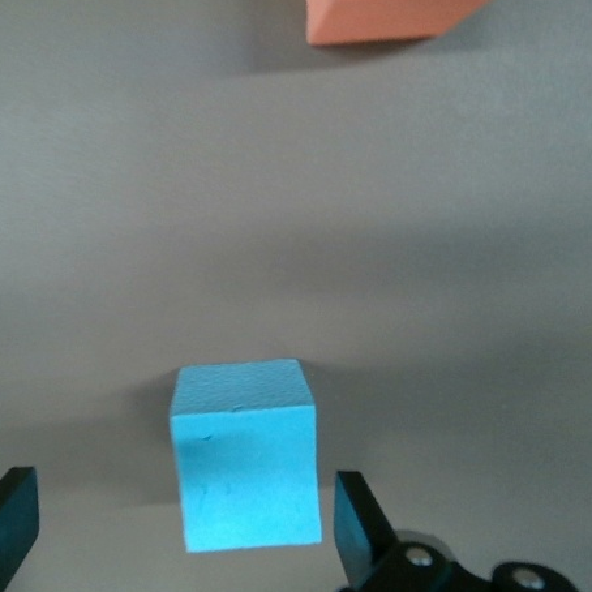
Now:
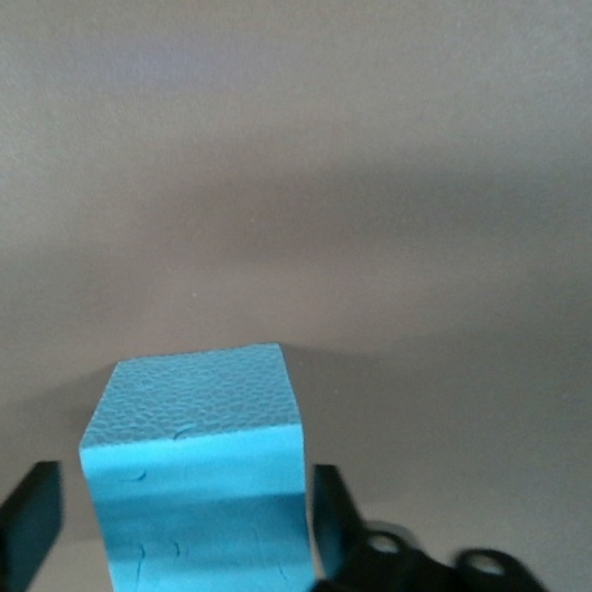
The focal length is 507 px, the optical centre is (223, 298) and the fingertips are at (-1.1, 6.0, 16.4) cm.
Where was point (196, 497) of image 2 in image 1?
[244, 453]
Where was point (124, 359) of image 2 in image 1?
[185, 365]
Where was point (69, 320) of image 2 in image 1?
[148, 335]
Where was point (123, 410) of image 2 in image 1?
[193, 395]
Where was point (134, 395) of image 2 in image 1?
[199, 388]
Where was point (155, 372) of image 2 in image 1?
[210, 374]
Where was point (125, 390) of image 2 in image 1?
[192, 385]
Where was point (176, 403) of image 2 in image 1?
[230, 393]
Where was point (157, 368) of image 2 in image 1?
[210, 372]
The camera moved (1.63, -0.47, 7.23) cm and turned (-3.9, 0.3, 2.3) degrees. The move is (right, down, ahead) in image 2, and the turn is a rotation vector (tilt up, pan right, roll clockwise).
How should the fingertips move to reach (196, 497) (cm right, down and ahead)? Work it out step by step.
Same point in image 1: (244, 453)
Lens distortion: small
Corrected for the turn = (244, 453) rotated by (3.9, -0.3, -2.3) degrees = (246, 415)
Disparity in y = 415 - 497 = -82 px
Pixels from centre = 415 - 298 = 117 px
Depth = (focal length * move down - pixels from centre * move ahead) / disparity = (507 * (-0.47) - 117 * 7.23) / (-82) = (-238.29 - 845.91) / (-82) = -1084.2 / (-82) = 13.2 cm
Right of the camera = (x - centre x) * depth / focal length = (196 - 223) * 13.2 / 507 = -0.7 cm
Down from the camera = (y - centre y) * depth / focal length = (497 - 298) * 13.2 / 507 = 5.2 cm
From the fingertips = (right, down, depth) - fingertips = (-0.7, 5.2, 13.2) - (-1.1, 6.0, 16.4) = (0.4, -0.8, -3.2) cm
Between the fingers? maybe
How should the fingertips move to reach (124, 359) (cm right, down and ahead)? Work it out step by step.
Same point in image 1: (185, 365)
Lens distortion: small
Corrected for the turn = (185, 365) rotated by (3.9, -0.3, -2.3) degrees = (185, 332)
Disparity in x = 185 - 124 = 61 px
Pixels from centre = 185 - 223 = -38 px
Depth = (focal length * move right - pixels from centre * move ahead) / disparity = (507 * 1.63 - (-38) * 7.23) / 61 = (826.41 - (-274.74)) / 61 = 1101.15 / 61 = 18.1 cm
Right of the camera = (x - centre x) * depth / focal length = (124 - 223) * 18.1 / 507 = -3.5 cm
Down from the camera = (y - centre y) * depth / focal length = (359 - 298) * 18.1 / 507 = 2.2 cm
From the fingertips = (right, down, depth) - fingertips = (-3.5, 2.2, 18.1) - (-1.1, 6.0, 16.4) = (-2.4, -3.8, 1.7) cm
Between the fingers? no
